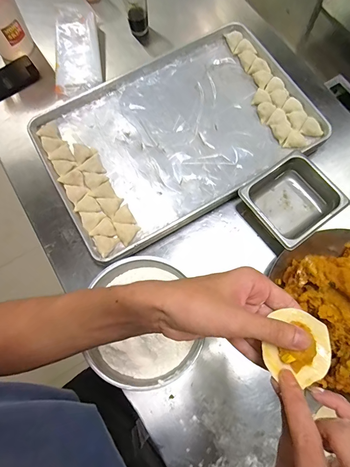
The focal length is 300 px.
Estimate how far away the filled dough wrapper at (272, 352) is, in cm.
27.6
